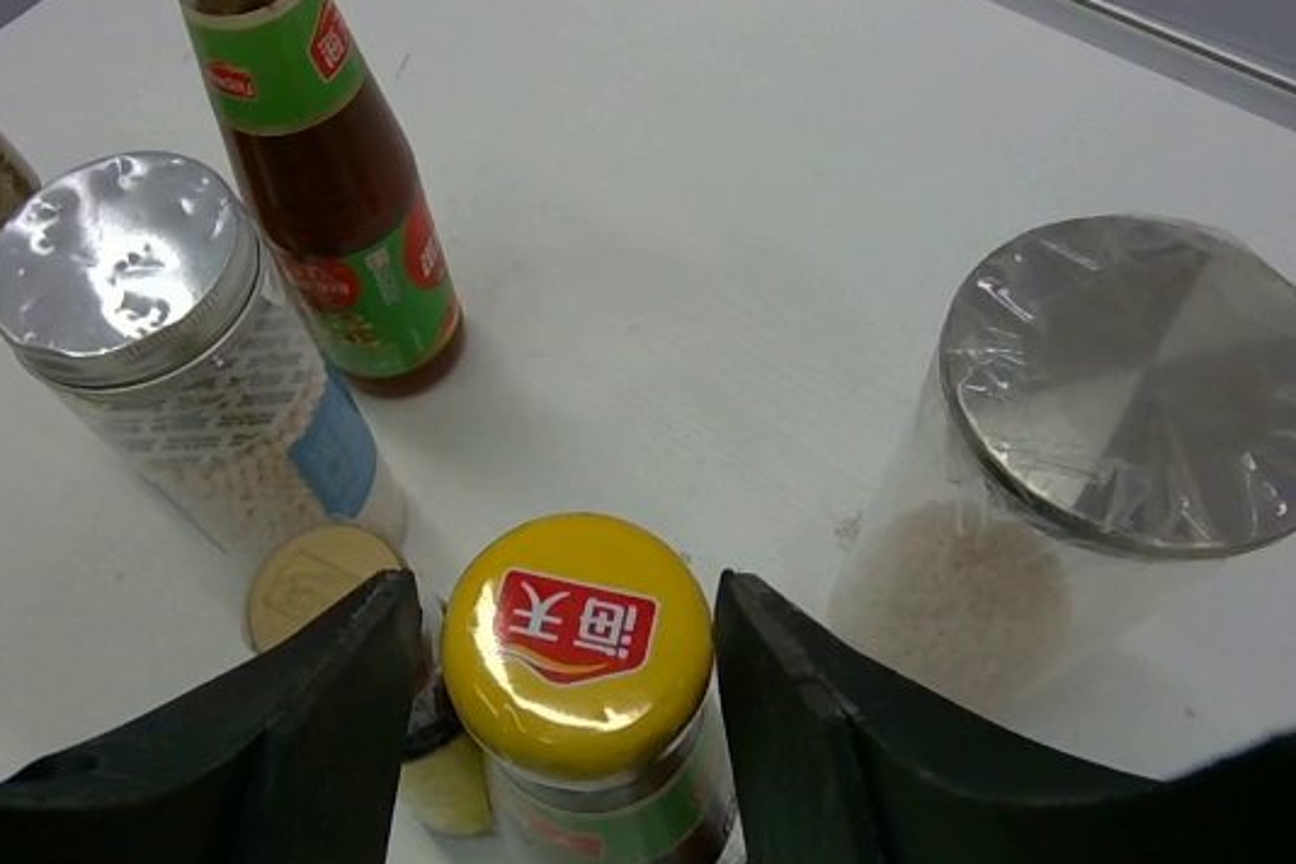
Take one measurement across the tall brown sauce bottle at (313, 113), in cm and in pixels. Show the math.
Physical size ~ 4.4 cm
Edges: (225, 147), (380, 88)
Size in pixels = sqrt((380 - 225)**2 + (147 - 88)**2) = 166 px
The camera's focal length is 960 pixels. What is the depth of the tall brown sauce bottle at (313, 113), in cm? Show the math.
Depth = focal length * physical size / size in pixels = 960 * 4.4 / 166 = 25.4 cm
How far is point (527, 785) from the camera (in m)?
0.116
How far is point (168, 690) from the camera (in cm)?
30.7
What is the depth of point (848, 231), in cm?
37.0
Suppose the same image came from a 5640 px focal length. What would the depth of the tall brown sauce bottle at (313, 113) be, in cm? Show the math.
Depth = focal length * physical size / size in pixels = 5640 * 4.4 / 166 = 149.5 cm
